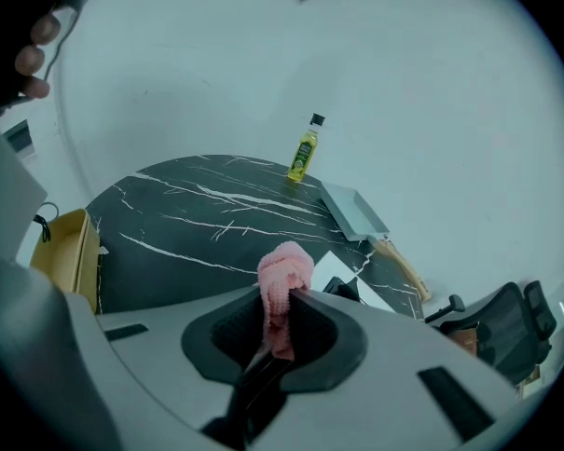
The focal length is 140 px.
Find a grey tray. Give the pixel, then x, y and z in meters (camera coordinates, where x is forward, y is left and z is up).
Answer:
(353,211), at (0.426, -0.233, 0.046)

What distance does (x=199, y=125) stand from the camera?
49.5 centimetres

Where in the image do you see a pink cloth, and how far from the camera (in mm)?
(285,268), 96 mm

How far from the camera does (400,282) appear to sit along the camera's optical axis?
0.276 m

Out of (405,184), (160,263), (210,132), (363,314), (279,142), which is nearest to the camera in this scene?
(363,314)

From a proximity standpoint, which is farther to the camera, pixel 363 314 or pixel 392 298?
pixel 392 298

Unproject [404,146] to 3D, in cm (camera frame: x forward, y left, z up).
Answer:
(42.2, -50.4, 31.8)

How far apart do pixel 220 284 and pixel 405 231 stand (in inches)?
31.26

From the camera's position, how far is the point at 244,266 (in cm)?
20.5

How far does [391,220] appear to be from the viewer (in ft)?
1.926

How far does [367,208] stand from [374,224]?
0.200 ft

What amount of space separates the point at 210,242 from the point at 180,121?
62.2 cm

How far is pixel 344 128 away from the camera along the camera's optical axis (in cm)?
53.0

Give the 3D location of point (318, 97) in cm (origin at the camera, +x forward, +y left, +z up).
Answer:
(51.4, -17.5, 60.8)

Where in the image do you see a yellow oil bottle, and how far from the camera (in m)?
(304, 153), 0.385 m

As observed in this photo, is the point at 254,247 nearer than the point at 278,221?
Yes

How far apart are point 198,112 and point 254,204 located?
555 millimetres

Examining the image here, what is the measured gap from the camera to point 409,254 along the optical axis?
0.594m

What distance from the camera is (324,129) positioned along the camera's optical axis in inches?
22.67

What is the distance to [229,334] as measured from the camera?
0.206ft
